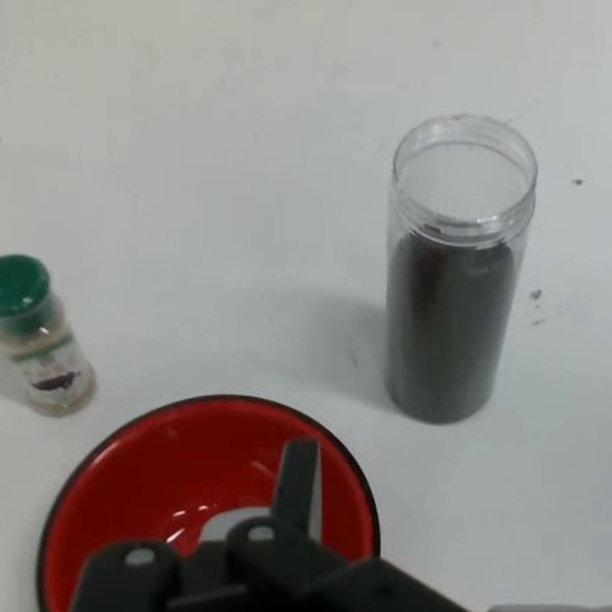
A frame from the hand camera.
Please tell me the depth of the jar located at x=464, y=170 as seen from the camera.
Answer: about 39.4 cm
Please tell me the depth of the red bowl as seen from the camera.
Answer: about 46.8 cm
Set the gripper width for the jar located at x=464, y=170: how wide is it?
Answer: about 5.8 cm
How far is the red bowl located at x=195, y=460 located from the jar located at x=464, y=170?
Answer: about 20.1 cm
